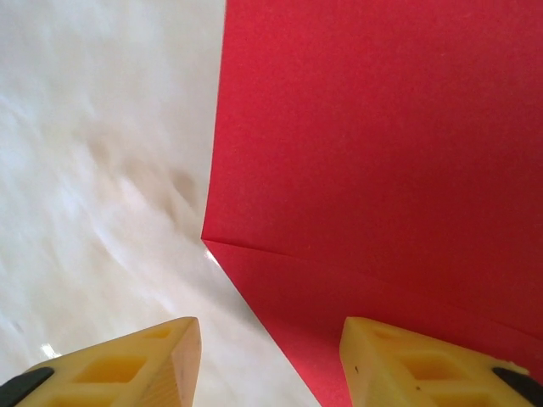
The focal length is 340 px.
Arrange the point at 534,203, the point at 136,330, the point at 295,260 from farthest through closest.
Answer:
the point at 136,330, the point at 295,260, the point at 534,203

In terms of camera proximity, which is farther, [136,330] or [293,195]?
[136,330]

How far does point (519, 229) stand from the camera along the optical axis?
0.233 feet

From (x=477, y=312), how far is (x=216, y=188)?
0.243ft

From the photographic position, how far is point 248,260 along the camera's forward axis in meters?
0.099

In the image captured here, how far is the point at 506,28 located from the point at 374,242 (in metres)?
0.053

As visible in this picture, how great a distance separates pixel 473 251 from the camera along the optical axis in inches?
2.94

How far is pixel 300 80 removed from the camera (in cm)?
8.3

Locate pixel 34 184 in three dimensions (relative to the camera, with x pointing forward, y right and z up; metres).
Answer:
(0.131, -0.094, 0.009)

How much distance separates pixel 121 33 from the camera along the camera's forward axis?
0.337 feet

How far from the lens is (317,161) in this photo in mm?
85

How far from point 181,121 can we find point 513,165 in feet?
0.283

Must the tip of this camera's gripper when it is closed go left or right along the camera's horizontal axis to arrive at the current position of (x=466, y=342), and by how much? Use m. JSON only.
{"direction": "right", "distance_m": 0.045}

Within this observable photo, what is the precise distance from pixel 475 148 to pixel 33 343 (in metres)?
0.188

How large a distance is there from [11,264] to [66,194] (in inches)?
2.09

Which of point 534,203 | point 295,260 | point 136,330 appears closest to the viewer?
point 534,203

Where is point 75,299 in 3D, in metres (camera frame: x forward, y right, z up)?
(0.134, -0.080, -0.038)

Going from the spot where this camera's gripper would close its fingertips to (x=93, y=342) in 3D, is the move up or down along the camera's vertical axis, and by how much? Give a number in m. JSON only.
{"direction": "down", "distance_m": 0.020}

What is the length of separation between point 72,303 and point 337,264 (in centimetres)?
11.3

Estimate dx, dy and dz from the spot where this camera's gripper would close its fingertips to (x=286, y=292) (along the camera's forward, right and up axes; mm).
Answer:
(2, 4, 11)

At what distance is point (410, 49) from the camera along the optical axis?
0.241ft

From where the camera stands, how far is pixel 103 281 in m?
0.126

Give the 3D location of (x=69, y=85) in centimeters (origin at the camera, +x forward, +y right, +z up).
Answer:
(11.5, -7.1, 4.2)

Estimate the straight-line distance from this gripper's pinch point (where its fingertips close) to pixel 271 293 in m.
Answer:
0.011

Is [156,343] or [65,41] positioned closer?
[156,343]

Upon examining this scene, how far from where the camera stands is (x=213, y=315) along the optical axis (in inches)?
4.31

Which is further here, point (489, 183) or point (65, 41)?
point (65, 41)
